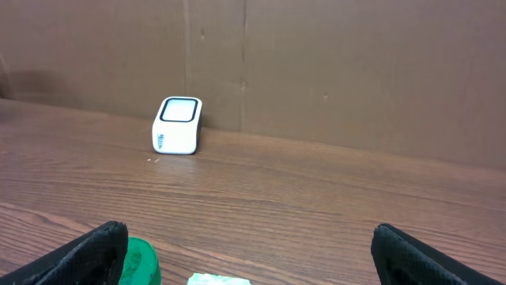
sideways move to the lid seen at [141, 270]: Left 8 cm
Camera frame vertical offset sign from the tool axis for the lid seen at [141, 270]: Down
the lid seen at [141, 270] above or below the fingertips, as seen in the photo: Below
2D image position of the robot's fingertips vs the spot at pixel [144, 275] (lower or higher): Higher
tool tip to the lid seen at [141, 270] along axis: 6 cm
